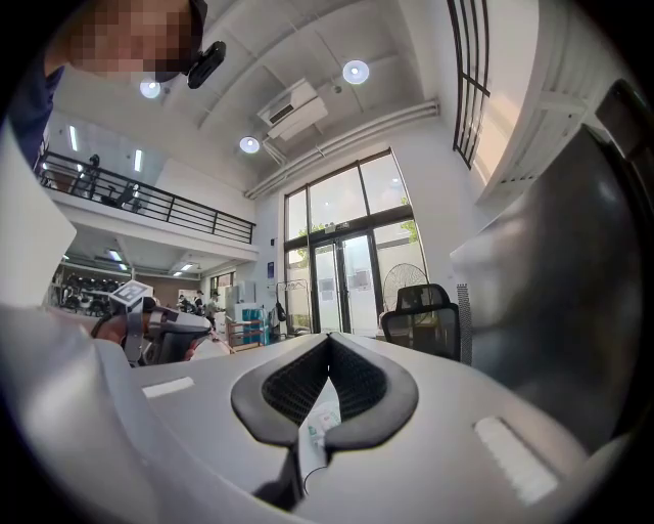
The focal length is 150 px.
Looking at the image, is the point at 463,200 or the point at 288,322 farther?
the point at 288,322

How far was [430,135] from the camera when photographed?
2.495 metres

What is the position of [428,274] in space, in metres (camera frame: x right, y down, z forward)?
(1.686, 0.273, 2.368)

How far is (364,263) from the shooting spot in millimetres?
3254

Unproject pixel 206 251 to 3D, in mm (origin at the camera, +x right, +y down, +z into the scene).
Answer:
(-3434, -210, 3656)

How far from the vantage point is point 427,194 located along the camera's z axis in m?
2.505

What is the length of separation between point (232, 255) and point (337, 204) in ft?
11.165

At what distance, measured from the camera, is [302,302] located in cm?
379.4

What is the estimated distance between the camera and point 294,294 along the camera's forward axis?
396.1 centimetres

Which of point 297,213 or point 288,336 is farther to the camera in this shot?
point 297,213

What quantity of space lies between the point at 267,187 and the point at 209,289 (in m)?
5.394

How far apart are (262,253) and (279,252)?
0.752 meters

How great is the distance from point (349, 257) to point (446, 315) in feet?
8.807

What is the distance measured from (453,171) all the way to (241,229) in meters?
5.893

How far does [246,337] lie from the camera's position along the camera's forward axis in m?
3.136

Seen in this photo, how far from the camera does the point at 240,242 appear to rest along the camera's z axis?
4379 millimetres

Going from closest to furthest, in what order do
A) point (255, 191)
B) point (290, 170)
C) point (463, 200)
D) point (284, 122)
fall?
point (463, 200) → point (284, 122) → point (290, 170) → point (255, 191)

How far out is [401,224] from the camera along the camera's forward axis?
2.945 meters

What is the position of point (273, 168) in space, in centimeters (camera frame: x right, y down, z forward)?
(-190.0, -304.6, 460.9)

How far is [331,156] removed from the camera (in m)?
3.650

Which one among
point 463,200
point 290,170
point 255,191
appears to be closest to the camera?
point 463,200

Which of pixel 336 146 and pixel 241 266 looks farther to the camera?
pixel 241 266

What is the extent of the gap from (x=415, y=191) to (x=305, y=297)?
341.5cm
